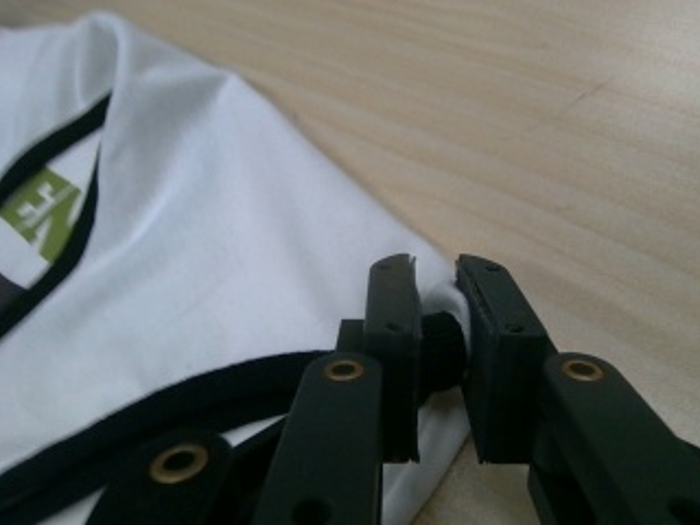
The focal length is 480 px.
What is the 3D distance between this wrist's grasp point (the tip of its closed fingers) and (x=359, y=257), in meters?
0.026

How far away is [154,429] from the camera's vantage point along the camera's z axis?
10.1 centimetres

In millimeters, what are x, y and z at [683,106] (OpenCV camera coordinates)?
(94, -44, 125)

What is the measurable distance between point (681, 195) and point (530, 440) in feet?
0.264

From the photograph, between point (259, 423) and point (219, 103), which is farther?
point (219, 103)

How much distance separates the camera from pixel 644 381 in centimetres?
9.7

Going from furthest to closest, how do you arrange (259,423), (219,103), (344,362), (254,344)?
1. (219,103)
2. (254,344)
3. (259,423)
4. (344,362)

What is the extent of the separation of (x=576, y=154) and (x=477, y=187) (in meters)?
0.029

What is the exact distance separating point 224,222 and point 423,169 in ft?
0.207

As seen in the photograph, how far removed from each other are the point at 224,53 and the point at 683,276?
0.605 ft

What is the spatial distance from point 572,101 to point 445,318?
3.45 inches

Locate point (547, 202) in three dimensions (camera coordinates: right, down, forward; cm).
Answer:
(5.3, -1.6, 12.4)

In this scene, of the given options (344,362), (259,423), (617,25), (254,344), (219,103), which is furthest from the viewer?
(219,103)

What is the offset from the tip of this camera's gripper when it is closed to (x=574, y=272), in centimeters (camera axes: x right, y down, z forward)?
(3.7, -0.6, 0.2)

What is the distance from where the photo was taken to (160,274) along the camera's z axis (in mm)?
147

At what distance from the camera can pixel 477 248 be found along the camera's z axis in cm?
12.4

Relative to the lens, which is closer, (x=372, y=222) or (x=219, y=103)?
(x=372, y=222)

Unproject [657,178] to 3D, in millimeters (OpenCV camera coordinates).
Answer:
(80, -22, 118)

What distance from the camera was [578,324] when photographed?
4.20 inches

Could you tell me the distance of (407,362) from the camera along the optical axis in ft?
0.244

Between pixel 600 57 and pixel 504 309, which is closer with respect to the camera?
pixel 504 309

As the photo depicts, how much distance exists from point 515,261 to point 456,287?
0.098ft

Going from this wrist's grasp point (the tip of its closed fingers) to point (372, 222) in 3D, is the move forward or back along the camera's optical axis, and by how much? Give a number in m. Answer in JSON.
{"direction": "forward", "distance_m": 0.022}

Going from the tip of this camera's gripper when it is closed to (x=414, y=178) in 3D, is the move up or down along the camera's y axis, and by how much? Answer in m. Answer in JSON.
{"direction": "up", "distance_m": 0.034}

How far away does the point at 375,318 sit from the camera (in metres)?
0.079

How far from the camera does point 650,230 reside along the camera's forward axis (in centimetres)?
11.2

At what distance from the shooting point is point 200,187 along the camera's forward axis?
0.525ft
